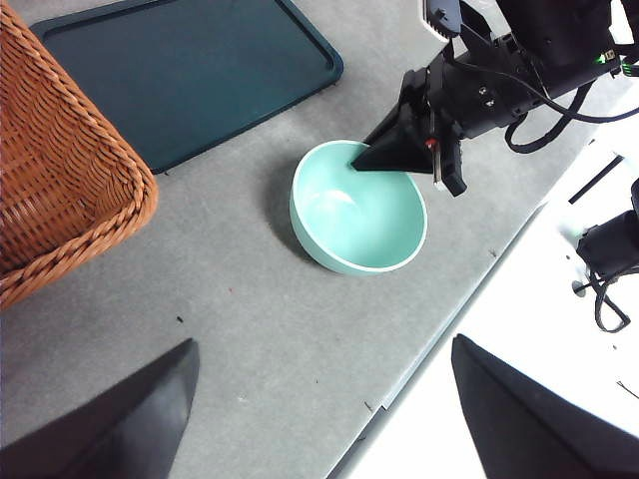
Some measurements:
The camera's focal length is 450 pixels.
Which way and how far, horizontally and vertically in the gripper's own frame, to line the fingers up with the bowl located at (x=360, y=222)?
right 3.1cm, then down 6.1cm

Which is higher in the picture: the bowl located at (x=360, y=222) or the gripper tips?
the bowl located at (x=360, y=222)

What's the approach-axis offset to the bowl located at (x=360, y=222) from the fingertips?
approximately 29.8cm

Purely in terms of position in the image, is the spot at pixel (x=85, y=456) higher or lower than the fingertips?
lower

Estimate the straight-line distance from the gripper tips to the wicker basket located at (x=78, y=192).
approximately 27.7cm

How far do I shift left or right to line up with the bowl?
right 3.1cm

